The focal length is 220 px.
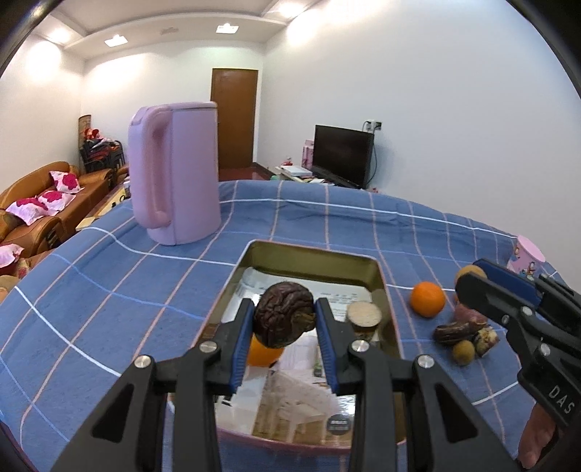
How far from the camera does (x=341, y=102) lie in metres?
1.728

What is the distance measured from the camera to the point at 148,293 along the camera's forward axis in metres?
0.217

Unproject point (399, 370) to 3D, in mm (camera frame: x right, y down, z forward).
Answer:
(43, 45, 65)

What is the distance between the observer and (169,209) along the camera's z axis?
0.284 m

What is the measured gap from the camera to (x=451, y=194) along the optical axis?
3.336 ft

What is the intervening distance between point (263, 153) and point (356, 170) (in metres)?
2.615

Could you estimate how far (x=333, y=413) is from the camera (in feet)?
0.431

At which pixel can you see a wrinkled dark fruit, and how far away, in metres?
(284, 315), 0.102 metres

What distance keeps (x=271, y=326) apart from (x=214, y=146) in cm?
30.3

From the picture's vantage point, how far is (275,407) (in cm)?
13.5

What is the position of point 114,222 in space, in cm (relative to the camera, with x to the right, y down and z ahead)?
(-29.7, -4.6, 30.6)

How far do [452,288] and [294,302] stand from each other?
1.000ft

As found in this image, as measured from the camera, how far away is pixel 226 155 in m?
3.904

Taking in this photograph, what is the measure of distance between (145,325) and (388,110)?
1.815 m

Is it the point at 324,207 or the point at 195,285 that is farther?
the point at 324,207

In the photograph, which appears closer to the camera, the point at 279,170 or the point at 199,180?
the point at 199,180

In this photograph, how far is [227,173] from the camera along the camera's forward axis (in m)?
3.726

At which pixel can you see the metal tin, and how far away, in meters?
(378, 271), 0.224 meters

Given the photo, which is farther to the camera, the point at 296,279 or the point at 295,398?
the point at 296,279
